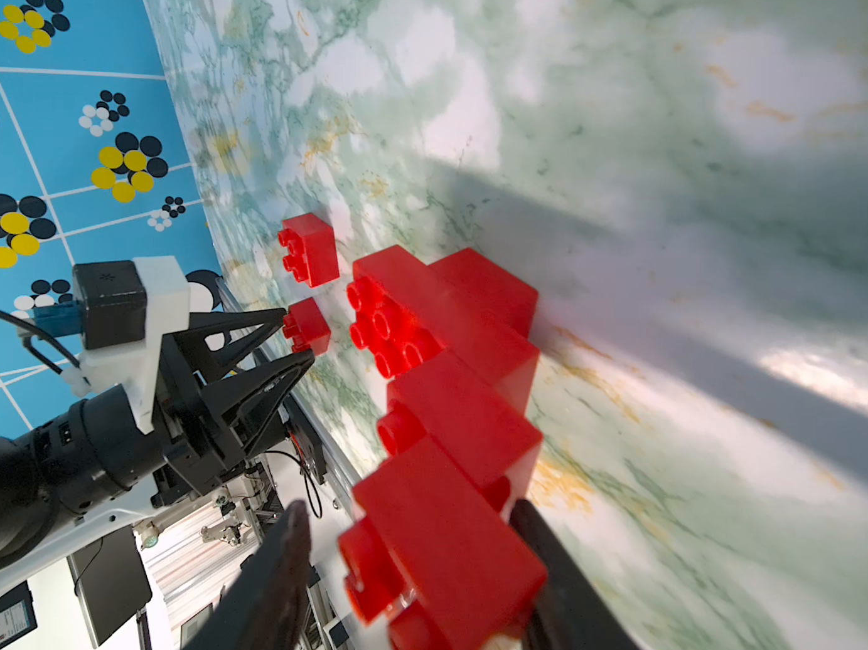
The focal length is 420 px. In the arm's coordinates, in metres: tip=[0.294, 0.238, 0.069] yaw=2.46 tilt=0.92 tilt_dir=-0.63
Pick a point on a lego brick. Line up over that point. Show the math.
Lego brick: at (305, 236)
Where the gripper would land: (567, 398)
Error right in the image ≈ -0.153 m
Error up in the image ≈ 0.002 m
Image right, in the arm's axes = (cos(yaw), sin(yaw)) = (cos(2.46), sin(2.46)) = (-0.777, 0.630)
Image up, in the arm's axes = (-sin(yaw), cos(yaw)) = (-0.630, -0.777)
Move = error right · image right + error up · image up = -0.153 · (-0.777, 0.630) + 0.002 · (-0.630, -0.777) = (0.118, -0.098) m
Goal = tip + move = (0.294, 0.238) + (0.118, -0.098) = (0.412, 0.140) m
Distance to move = √(0.118² + (-0.098)²) = 0.153 m
Lined up to begin with (within 0.02 m)? 0.153 ≥ 0.02, so no
